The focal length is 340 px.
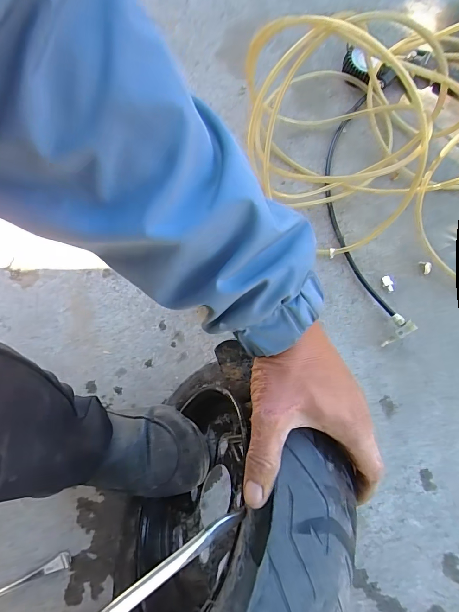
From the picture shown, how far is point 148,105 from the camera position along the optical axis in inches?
6.60

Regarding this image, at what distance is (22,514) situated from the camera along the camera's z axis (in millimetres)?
485

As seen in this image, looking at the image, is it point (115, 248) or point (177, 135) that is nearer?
point (177, 135)

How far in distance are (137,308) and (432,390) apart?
480 mm

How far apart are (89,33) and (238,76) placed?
22.69 inches

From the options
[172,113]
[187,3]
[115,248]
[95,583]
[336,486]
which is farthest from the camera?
[187,3]

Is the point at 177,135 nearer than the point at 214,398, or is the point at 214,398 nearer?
the point at 177,135

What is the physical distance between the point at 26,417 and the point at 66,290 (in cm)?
39.6

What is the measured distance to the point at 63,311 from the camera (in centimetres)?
55.1

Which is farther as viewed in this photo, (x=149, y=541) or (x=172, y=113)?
(x=149, y=541)

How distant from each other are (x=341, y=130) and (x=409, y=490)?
23.65 inches

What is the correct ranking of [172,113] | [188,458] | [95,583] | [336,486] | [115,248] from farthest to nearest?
[95,583] > [188,458] > [336,486] > [115,248] > [172,113]

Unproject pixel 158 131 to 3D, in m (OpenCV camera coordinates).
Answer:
(-0.036, -0.089, 0.172)

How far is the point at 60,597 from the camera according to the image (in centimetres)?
46.7

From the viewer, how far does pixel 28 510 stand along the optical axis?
0.484 meters

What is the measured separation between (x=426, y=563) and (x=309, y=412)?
0.426 metres

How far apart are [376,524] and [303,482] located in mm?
350

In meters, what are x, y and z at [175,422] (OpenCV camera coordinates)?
(-0.065, 0.141, 0.409)

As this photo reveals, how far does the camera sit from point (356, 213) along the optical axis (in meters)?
0.591

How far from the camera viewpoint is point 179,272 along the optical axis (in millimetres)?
204

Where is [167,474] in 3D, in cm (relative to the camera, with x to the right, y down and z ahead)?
(-7.2, 19.5, 39.3)

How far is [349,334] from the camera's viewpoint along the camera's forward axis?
542 millimetres

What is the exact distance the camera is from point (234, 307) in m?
0.223
